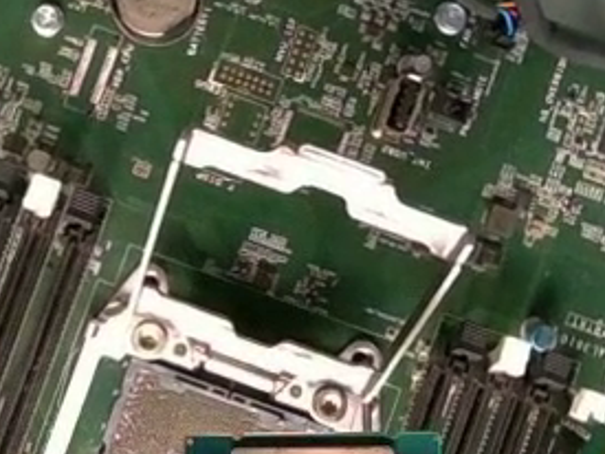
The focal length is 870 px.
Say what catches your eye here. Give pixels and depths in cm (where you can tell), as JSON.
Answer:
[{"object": "cpu cover", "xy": [304, 212], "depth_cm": 21.7}, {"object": "locking levers", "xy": [425, 329]}]

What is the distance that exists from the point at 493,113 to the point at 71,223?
0.353 ft

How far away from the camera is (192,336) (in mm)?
207

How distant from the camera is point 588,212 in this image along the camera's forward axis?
224 mm

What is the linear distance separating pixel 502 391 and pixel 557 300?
0.092 feet

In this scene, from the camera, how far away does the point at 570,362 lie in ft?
0.70

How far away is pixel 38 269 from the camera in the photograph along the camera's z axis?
0.21 m

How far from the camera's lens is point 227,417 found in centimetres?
21.2

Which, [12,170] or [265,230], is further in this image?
[265,230]

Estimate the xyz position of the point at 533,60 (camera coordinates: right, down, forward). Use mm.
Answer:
(58, -42, 222)

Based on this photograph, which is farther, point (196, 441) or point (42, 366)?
point (42, 366)

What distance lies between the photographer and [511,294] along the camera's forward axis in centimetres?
22.3

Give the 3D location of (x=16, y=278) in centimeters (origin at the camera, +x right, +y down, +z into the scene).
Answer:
(-6.9, 1.3, 20.8)

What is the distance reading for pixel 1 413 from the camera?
0.21m

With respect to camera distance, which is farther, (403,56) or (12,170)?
(403,56)

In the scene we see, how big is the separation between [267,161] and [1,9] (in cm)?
7.7

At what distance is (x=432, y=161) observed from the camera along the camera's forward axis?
22.0cm
